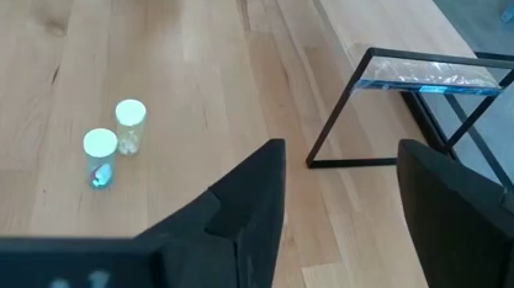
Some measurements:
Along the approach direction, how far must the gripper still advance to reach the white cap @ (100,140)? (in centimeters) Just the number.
21

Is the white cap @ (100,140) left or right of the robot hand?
left

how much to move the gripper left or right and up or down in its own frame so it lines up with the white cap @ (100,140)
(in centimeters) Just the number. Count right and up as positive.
-18, -10

